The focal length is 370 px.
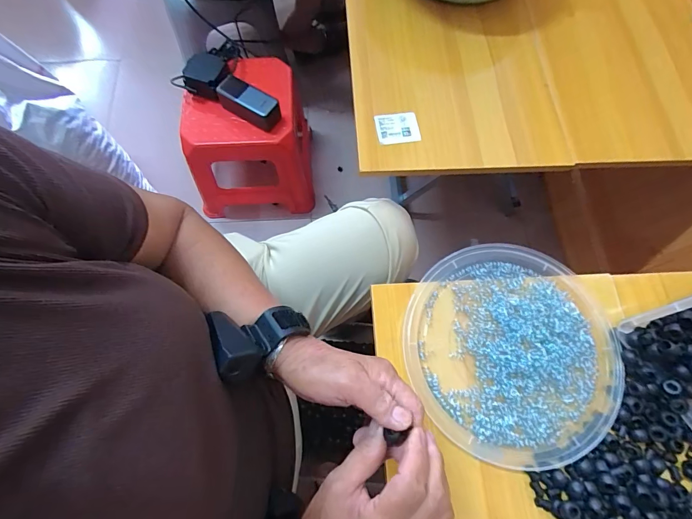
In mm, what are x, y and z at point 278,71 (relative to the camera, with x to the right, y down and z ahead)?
(-156, -434, 853)

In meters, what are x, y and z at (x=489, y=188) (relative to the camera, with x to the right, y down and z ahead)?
(0.397, -0.197, 1.019)

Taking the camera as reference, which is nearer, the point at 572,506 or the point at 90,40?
the point at 572,506

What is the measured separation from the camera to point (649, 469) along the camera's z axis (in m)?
0.37

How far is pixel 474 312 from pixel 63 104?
884mm

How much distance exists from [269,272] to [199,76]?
0.51 meters

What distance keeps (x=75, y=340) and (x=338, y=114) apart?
104.4 centimetres

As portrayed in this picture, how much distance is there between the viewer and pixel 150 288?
0.845 ft

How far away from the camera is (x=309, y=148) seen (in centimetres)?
110.2

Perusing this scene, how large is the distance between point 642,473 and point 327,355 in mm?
349

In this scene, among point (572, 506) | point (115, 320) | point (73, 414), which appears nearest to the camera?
point (73, 414)

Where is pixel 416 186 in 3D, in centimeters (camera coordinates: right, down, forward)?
(17.6, -18.1, 91.5)

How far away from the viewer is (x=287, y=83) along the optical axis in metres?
0.87

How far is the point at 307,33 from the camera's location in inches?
44.14

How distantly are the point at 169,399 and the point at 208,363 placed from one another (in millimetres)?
42

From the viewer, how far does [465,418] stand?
1.268 ft

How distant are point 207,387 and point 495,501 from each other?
1.024 ft

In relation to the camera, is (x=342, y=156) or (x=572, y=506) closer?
(x=572, y=506)

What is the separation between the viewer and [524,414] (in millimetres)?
387

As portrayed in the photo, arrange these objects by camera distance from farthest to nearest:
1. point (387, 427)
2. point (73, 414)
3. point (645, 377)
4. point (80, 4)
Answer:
point (80, 4)
point (645, 377)
point (387, 427)
point (73, 414)

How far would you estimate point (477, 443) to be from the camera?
0.38m

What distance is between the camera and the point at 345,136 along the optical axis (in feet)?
3.54

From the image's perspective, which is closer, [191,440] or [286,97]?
[191,440]
